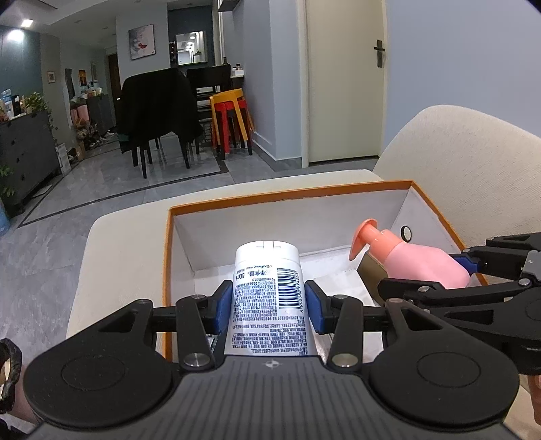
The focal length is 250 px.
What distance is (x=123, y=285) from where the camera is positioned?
0.993ft

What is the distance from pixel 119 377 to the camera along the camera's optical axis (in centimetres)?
4.5

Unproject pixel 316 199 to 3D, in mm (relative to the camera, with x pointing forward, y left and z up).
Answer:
(275, -50, 28)

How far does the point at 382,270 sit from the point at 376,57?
2018 millimetres

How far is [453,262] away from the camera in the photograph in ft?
0.450

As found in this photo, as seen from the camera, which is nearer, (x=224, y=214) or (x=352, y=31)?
(x=224, y=214)

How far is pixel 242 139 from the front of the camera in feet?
7.030

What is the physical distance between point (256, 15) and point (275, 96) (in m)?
0.752

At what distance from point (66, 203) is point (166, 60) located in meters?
2.983

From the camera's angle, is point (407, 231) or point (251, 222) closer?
point (251, 222)

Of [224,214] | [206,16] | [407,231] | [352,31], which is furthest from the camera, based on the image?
[206,16]

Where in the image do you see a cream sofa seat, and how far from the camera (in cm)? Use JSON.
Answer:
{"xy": [118, 257], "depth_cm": 33.1}

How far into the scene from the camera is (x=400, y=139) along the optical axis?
467mm

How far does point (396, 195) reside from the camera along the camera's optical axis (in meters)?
0.296

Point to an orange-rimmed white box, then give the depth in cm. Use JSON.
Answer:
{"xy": [291, 194], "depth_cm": 26.2}

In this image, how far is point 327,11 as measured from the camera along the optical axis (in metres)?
1.270

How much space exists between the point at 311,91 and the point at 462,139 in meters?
1.497

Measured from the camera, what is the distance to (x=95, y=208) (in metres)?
1.528

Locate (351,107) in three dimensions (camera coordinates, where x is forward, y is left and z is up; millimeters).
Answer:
(1747, -629, 922)
